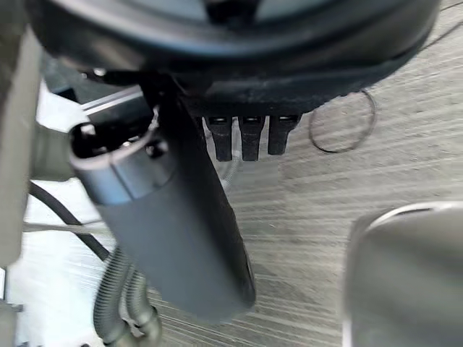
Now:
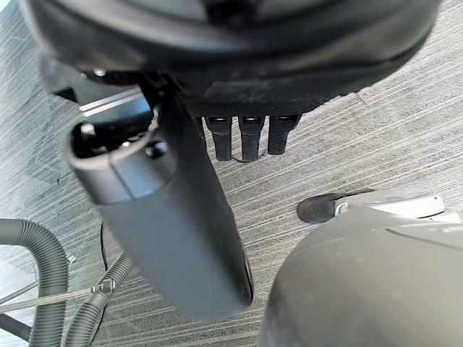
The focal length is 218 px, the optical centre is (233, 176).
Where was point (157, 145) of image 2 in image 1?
on the gripper
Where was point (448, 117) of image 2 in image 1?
out of view
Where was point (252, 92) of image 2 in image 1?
on the gripper
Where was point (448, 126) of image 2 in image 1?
out of view
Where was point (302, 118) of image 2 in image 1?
[410, 116]
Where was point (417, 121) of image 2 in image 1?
out of view
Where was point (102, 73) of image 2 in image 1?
on the gripper
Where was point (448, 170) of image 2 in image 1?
out of view
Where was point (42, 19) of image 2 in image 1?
on the gripper
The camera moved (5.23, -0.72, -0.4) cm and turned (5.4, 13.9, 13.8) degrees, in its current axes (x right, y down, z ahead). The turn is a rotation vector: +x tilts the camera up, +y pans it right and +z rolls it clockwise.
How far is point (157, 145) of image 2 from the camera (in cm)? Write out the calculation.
In image 1: it moves with the camera, so can't triangulate
Estimated depth ≈ 4.9 cm
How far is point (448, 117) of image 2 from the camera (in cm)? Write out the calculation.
In image 1: out of view, so can't triangulate
Estimated depth ≈ 51.2 cm
